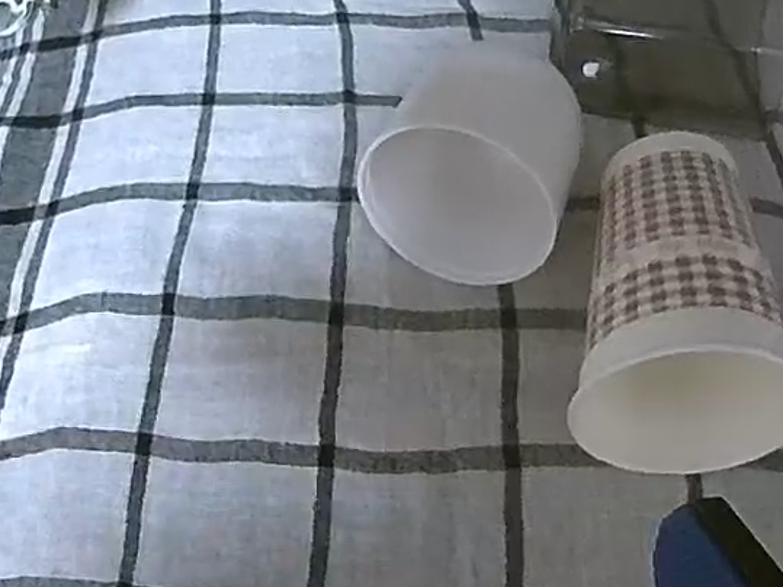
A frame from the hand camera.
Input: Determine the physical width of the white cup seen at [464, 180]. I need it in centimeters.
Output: around 6.4cm
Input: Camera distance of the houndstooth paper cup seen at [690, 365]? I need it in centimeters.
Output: around 21.9cm
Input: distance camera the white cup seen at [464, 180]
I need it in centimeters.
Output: around 28.1cm
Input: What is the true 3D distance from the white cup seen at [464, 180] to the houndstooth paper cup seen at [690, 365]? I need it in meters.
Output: around 0.096m
